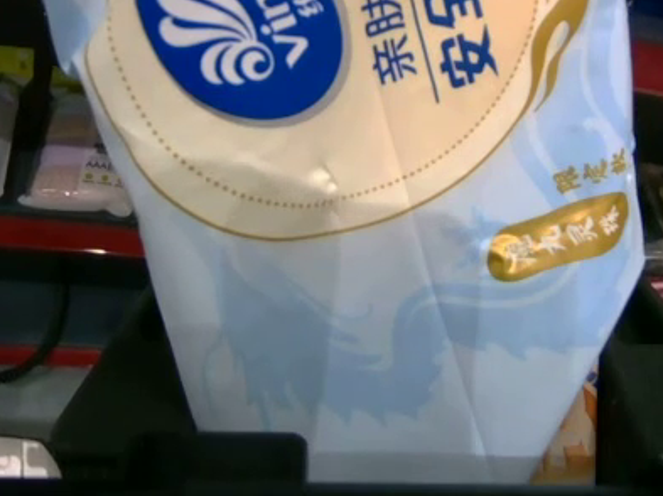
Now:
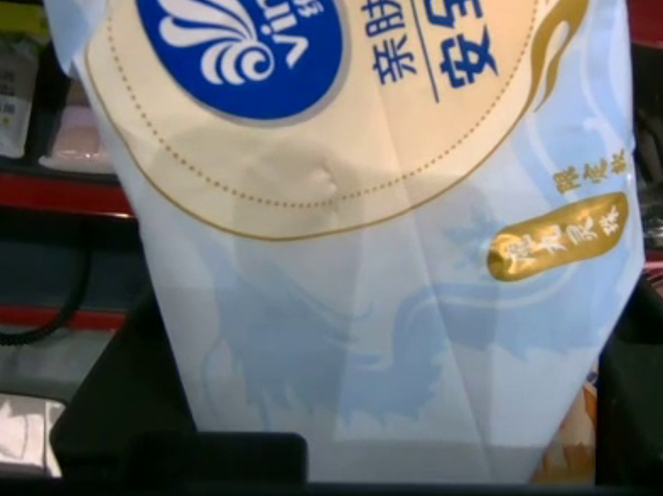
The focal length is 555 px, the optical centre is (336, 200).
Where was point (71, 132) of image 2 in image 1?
[51, 170]
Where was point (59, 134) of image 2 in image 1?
[39, 172]
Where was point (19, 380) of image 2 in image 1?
out of view
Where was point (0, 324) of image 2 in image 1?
out of view
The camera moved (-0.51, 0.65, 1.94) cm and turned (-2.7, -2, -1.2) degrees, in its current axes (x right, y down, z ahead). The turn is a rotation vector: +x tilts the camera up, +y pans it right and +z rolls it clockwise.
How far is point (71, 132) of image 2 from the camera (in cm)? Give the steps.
In image 1: (51, 170)
Lens distortion: small
Corrected for the turn = (51, 170) rotated by (2.7, 2, 1.2) degrees = (75, 139)
Shift in y = 139 − 132 = 7 px, too small to triangulate
Depth by eye ≈ 68.3 cm
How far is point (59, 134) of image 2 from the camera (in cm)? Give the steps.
In image 1: (39, 172)
Lens distortion: small
Corrected for the turn = (39, 172) rotated by (2.7, 2, 1.2) degrees = (63, 140)
Shift in y = 140 − 134 = 6 px, too small to triangulate
Depth by eye ≈ 68.1 cm
